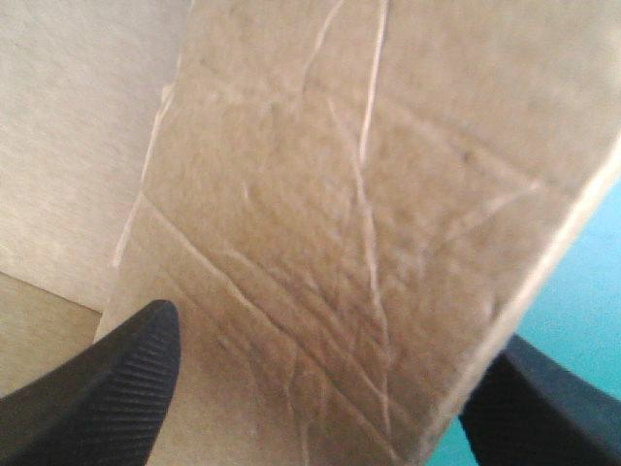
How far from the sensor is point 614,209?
0.569ft

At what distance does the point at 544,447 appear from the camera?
77 mm

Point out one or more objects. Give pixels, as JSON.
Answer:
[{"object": "broad creased brown panel", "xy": [320, 244]}]

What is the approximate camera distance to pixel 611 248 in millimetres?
178

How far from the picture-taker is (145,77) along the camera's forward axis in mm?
181

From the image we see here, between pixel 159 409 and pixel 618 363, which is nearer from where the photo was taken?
pixel 159 409

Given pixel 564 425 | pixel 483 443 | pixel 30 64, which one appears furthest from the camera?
pixel 30 64

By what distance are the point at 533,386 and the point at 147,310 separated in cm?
8.0

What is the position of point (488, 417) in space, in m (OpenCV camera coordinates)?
(0.037, 0.043, 0.099)

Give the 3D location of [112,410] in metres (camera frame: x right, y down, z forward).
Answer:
(-0.035, 0.035, 0.086)

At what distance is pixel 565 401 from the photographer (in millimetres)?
78

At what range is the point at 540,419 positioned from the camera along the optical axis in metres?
0.08

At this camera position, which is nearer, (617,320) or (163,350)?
(163,350)

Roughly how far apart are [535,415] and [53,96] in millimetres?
189

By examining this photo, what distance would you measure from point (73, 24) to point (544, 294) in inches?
8.01

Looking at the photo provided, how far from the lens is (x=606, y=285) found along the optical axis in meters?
0.18

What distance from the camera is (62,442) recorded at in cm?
6.8
